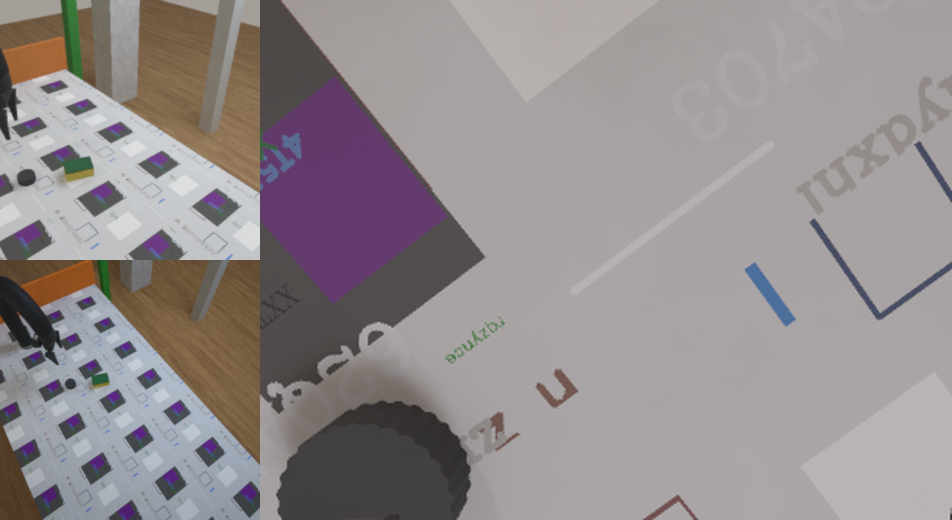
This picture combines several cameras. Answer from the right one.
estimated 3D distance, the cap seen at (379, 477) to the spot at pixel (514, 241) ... 0.090 metres
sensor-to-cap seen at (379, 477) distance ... 0.233 metres
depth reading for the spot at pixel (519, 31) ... 0.238 metres
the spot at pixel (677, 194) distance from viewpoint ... 0.240 metres
